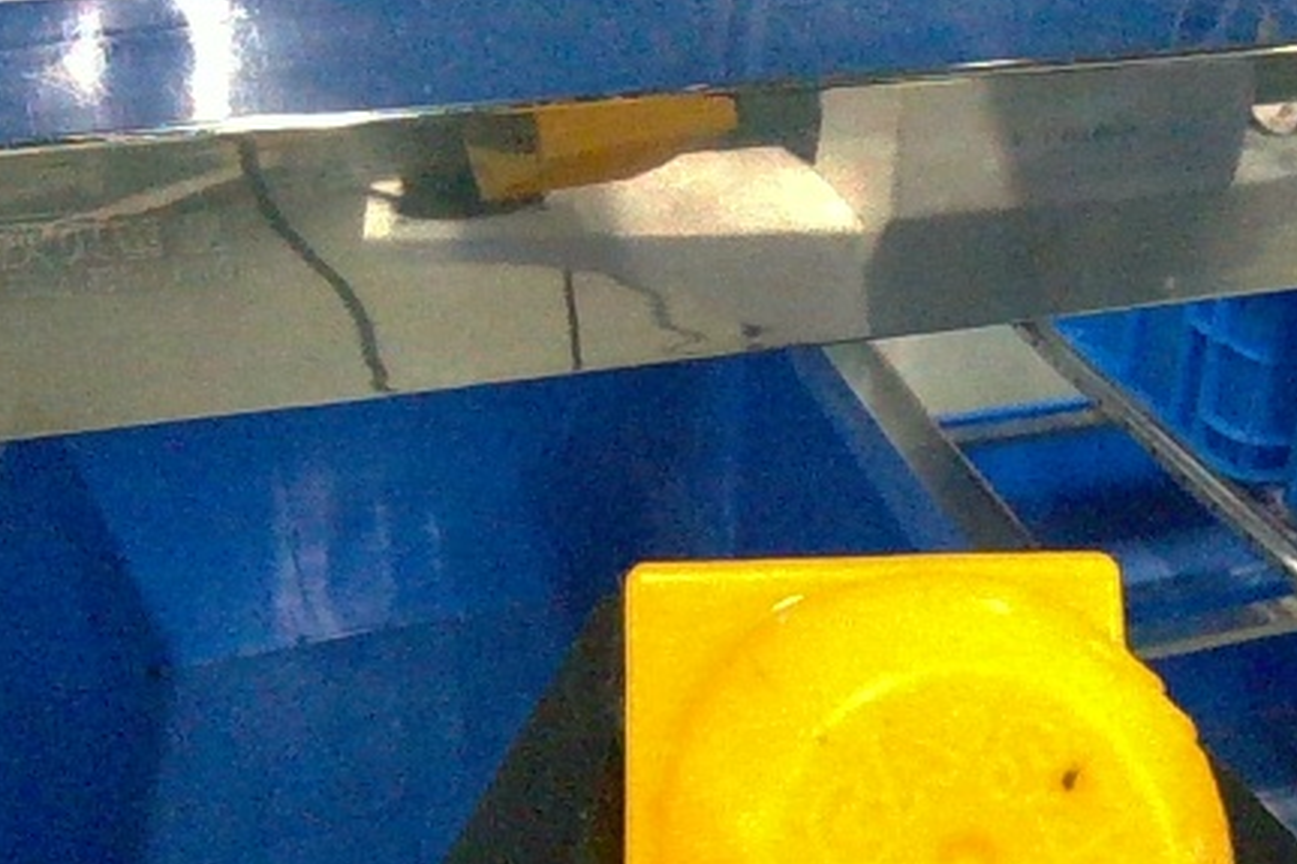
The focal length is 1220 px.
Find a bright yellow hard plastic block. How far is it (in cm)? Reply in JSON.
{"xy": [925, 820], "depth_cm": 6.0}
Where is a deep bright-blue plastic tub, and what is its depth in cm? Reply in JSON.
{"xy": [239, 645], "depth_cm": 61.8}
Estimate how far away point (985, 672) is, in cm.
6.3
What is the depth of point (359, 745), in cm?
57.0
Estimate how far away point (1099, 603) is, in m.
0.078
